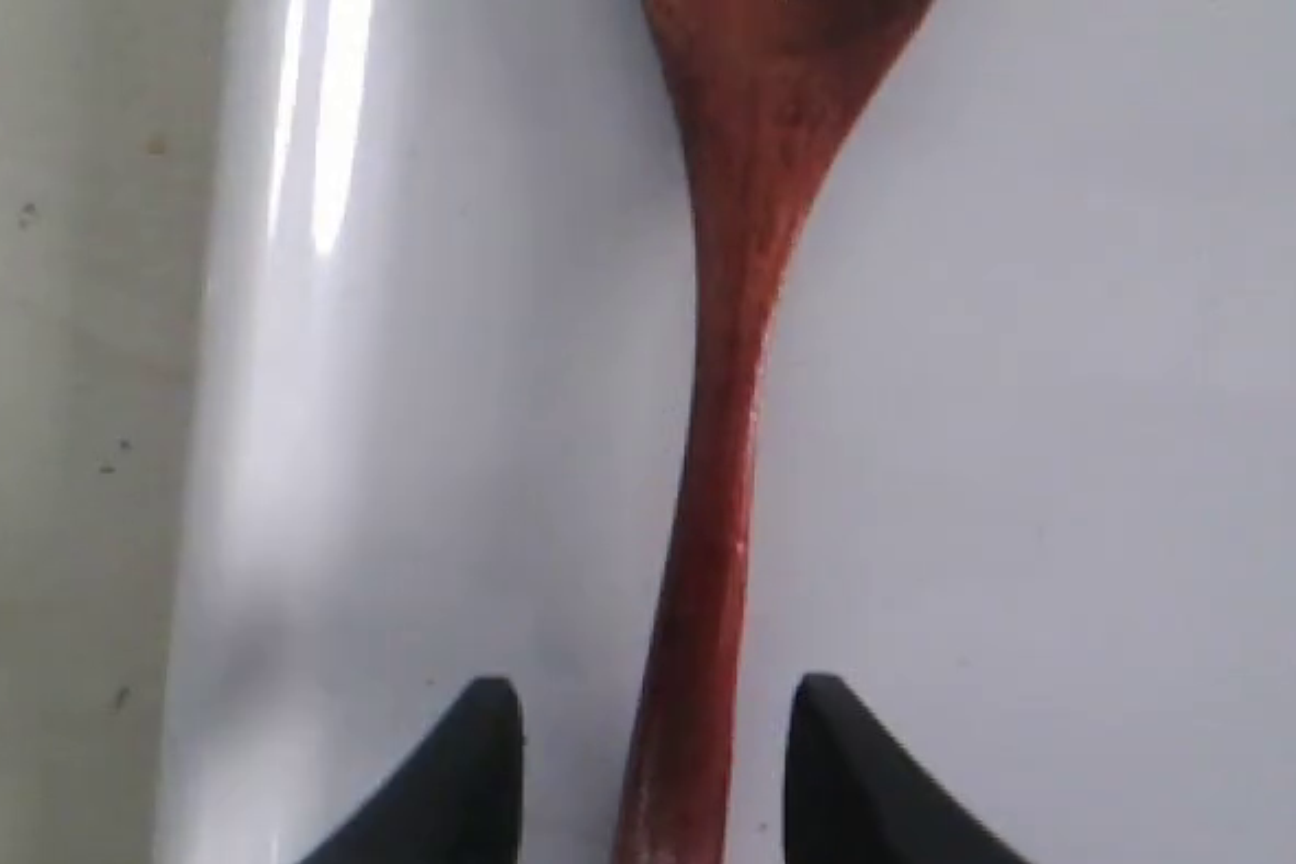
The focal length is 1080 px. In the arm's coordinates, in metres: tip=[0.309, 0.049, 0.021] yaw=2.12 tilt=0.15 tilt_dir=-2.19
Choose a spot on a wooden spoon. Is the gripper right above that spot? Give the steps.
Wooden spoon: at (770, 77)
Going straight down, the gripper lands at: (666, 695)
Error right in the image ≈ 0.010 m
Error up in the image ≈ 0.075 m
Image right, in the arm's axes = (cos(yaw), sin(yaw)) = (cos(2.12), sin(2.12)) = (-0.522, 0.853)
Image up, in the arm's axes = (-sin(yaw), cos(yaw)) = (-0.853, -0.522)
Move = error right * image right + error up * image up = 0.010 * (-0.522, 0.853) + 0.075 * (-0.853, -0.522) = (-0.069, -0.031) m
Goal = tip + move = (0.309, 0.049) + (-0.069, -0.031) = (0.240, 0.018) m
Distance to move = sqrt((-0.069)^2 + (-0.031)^2) = 0.076 m
Lined up (within 0.02 m)? 0.076 >= 0.02, so no
